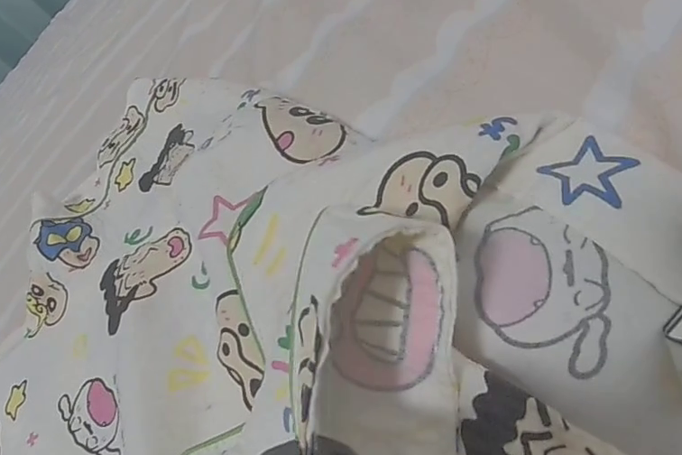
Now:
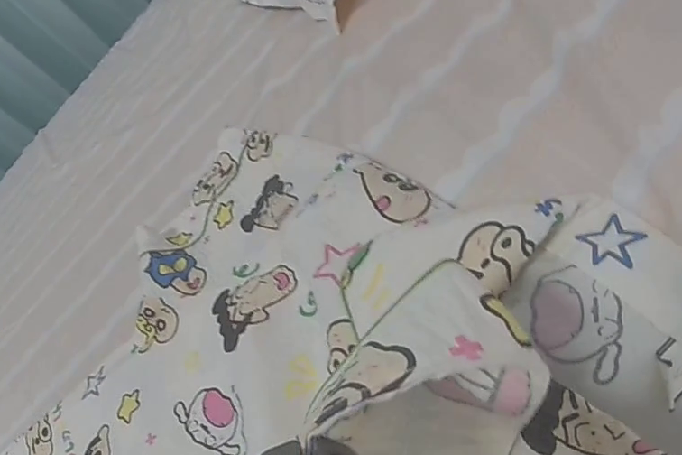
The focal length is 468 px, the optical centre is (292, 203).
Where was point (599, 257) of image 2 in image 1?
[572, 194]
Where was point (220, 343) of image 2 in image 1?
[105, 324]
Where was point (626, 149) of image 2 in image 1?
[600, 60]
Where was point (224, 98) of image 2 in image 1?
[144, 53]
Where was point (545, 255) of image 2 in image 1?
[495, 195]
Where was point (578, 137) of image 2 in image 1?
[537, 50]
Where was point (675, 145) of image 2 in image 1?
[664, 53]
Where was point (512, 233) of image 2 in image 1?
[449, 165]
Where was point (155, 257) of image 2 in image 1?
[47, 227]
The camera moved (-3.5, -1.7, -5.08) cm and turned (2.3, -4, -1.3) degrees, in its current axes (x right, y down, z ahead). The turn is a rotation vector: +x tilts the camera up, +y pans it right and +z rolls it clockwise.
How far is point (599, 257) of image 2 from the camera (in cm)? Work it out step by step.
In image 1: (572, 194)
Lens distortion: too large to triangulate
Depth by eye: about 15.8 cm
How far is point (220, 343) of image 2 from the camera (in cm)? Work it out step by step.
In image 1: (105, 324)
Lens distortion: too large to triangulate
Depth by eye: about 27.1 cm
